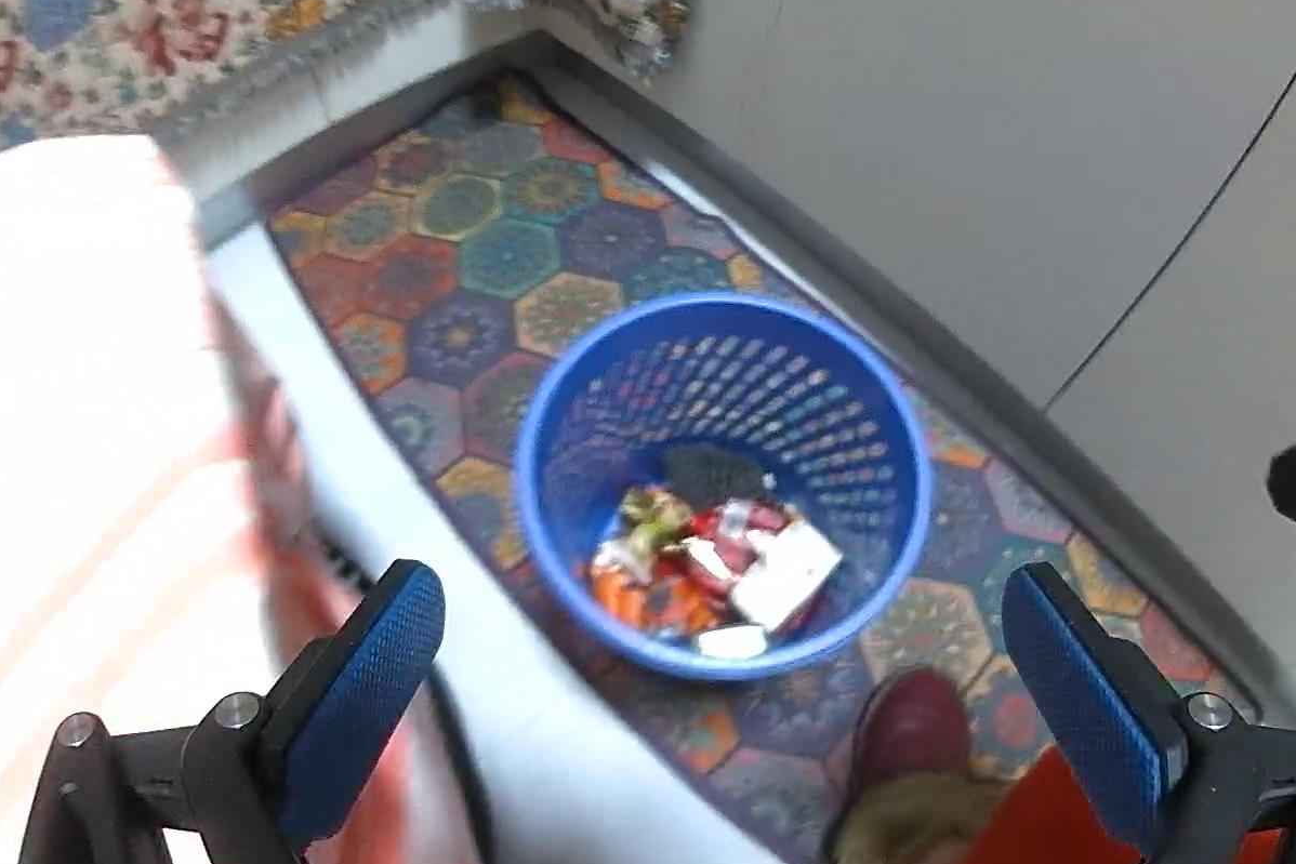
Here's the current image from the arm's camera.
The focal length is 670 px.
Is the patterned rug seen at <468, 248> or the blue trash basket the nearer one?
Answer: The blue trash basket
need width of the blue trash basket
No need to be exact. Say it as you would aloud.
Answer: Twenty-four centimetres
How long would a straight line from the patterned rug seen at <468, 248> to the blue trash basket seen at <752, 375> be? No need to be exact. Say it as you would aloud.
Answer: Forty-eight centimetres
